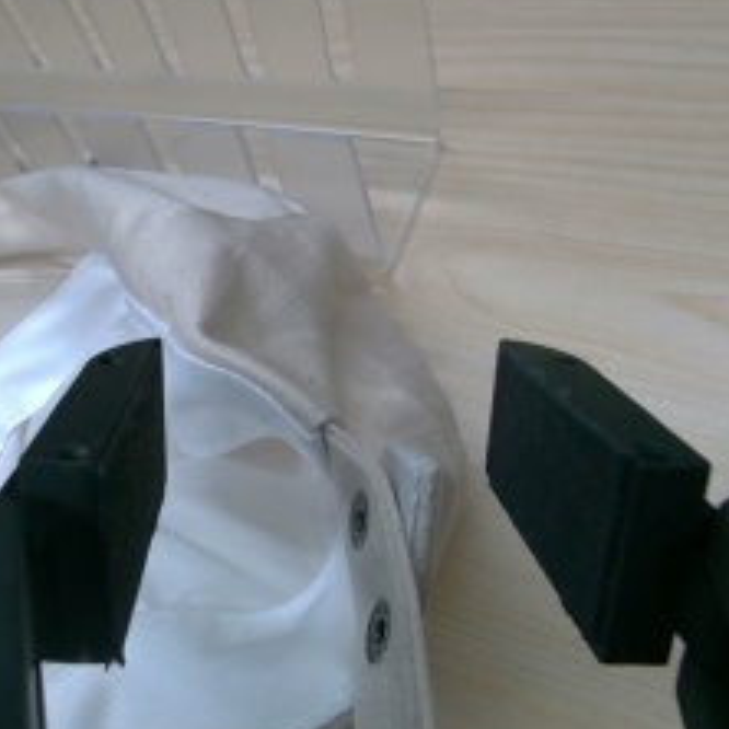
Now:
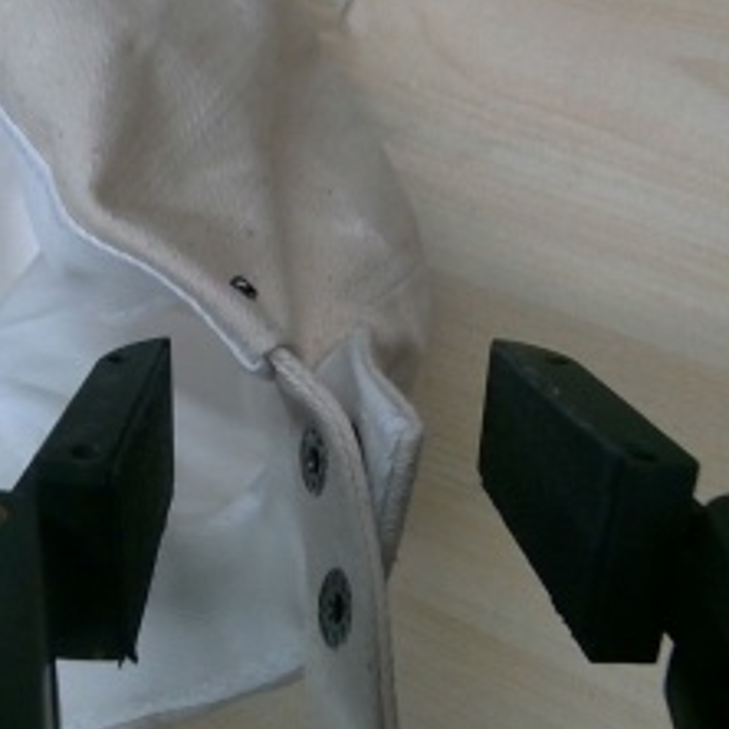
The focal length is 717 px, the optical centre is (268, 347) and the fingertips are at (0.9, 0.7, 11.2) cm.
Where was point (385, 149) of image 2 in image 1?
[425, 360]
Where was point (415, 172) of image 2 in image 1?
[453, 387]
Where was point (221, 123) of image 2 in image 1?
[291, 305]
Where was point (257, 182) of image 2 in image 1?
[317, 347]
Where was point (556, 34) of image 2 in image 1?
[559, 281]
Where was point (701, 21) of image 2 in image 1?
[674, 266]
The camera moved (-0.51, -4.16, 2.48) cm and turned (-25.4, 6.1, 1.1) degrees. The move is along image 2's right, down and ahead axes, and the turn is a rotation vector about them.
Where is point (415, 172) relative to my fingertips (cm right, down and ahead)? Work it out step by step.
In image 1: (453, 387)
Lens distortion: small
With the camera's turn undone = (453, 387) rotated by (25.4, -6.1, -1.1) degrees = (381, 54)
Disparity in y = 54 - 172 = -118 px
Pixels from centre = 54 - 347 = -293 px
Depth = (focal length * move down - pixels from centre * move ahead) / disparity = (717 * (-4.16) - (-293) * 2.48) / (-118) = (-2982.72 - (-726.64)) / (-118) = -2256.08 / (-118) = 19.1 cm
Right of the camera = (x - centre x) * depth / focal length = (415 - 268) * 19.1 / 717 = 3.9 cm
Down from the camera = (y - centre y) * depth / focal length = (172 - 347) * 19.1 / 717 = -4.7 cm
Offset = (right, down, depth) - fingertips = (3.9, -4.7, 19.1) - (0.9, 0.7, 11.2) = (3.0, -5.4, 7.9) cm
Is that point where the fingertips would close? no
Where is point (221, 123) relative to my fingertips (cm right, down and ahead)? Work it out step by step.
In image 1: (291, 305)
Lens distortion: small
With the camera's turn undone = (291, 305) rotated by (25.4, -6.1, -1.1) degrees = (207, -47)
Disparity in y = -47 - 123 = -170 px
Pixels from centre = -47 - 347 = -394 px
Depth = (focal length * move down - pixels from centre * move ahead) / disparity = (717 * (-4.16) - (-394) * 2.48) / (-170) = (-2982.72 - (-977.12)) / (-170) = -2005.6 / (-170) = 11.8 cm
Right of the camera = (x - centre x) * depth / focal length = (221 - 268) * 11.8 / 717 = -0.8 cm
Down from the camera = (y - centre y) * depth / focal length = (123 - 347) * 11.8 / 717 = -3.7 cm
Offset = (right, down, depth) - fingertips = (-0.8, -3.7, 11.8) - (0.9, 0.7, 11.2) = (-1.7, -4.4, 0.6) cm
Is that point where the fingertips would close? no
